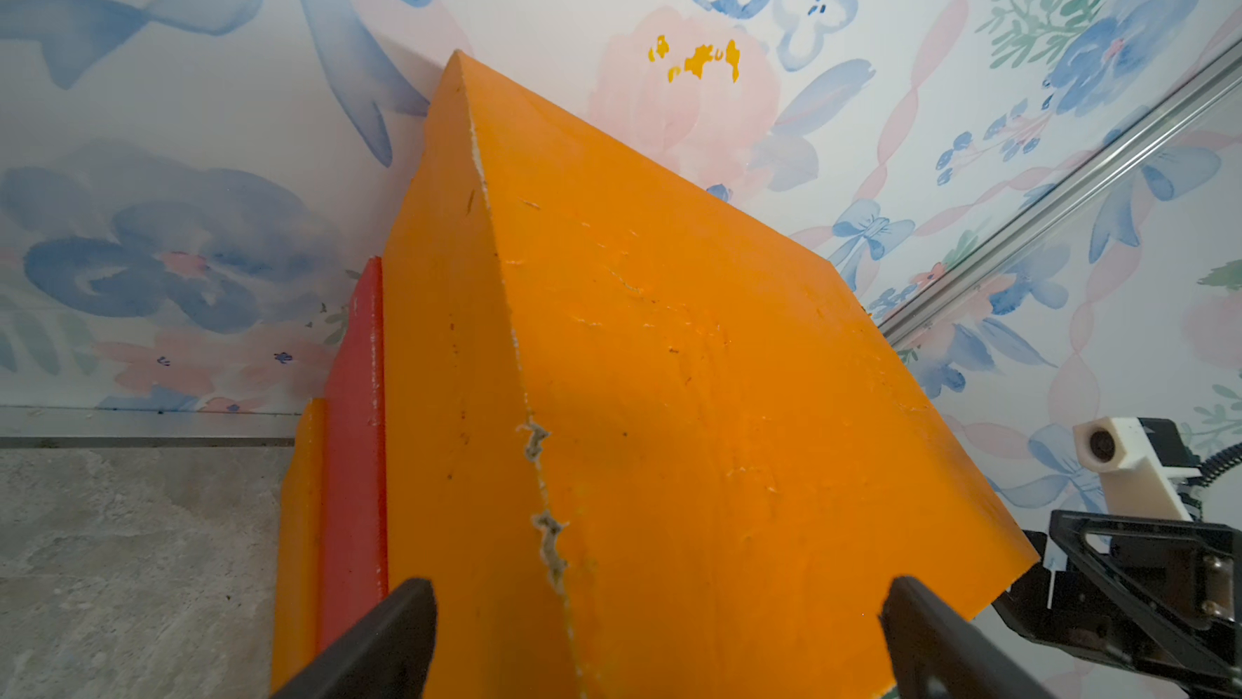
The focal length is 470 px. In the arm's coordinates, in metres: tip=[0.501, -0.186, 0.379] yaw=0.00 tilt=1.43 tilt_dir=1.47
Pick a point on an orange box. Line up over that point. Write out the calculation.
Orange box: at (680, 464)
Spot straight below the gripper: (641, 611)
Offset right in the image ≈ 0.012 m
Offset up in the image ≈ 0.039 m
Image right, in the arm's axes = (cos(yaw), sin(yaw)) = (cos(0.00), sin(0.00)) = (1.000, 0.000)
Image up, in the arm's axes = (-sin(yaw), cos(yaw)) = (0.000, 1.000)
Move = offset right * image right + offset up * image up = 0.012 * (1.000, 0.000) + 0.039 * (0.000, 1.000) = (0.012, 0.039) m
Goal = tip + move = (0.501, -0.186) + (0.012, 0.039) = (0.513, -0.147) m
Length of the move = sqrt(0.012^2 + 0.039^2) = 0.041 m
Lined up before moving (within 0.02 m)? 0.041 >= 0.02, so no
